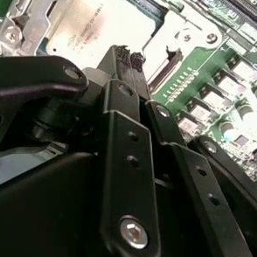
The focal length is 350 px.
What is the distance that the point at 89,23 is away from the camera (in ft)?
0.53

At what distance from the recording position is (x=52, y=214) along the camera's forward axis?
2.81 inches

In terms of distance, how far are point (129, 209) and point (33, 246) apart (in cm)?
2.2

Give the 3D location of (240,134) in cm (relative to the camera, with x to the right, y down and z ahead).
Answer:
(6.6, 0.3, 21.3)

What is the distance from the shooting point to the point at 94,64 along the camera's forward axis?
0.17m

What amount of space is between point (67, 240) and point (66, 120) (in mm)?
55

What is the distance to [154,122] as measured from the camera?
0.13m

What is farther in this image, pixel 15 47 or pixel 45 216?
pixel 15 47

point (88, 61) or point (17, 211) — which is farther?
point (88, 61)

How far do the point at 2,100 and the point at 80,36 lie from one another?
8.4 centimetres

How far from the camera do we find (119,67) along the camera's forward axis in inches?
5.96

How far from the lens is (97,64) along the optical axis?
174mm

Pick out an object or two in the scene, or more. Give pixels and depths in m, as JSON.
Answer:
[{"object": "cpu", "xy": [100, 22], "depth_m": 0.162}]

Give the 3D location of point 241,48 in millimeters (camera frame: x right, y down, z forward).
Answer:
(56, -40, 180)

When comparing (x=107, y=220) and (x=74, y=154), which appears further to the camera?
(x=74, y=154)

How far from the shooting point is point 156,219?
7.6 centimetres

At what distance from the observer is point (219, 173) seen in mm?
122

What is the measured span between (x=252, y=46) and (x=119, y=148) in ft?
0.39
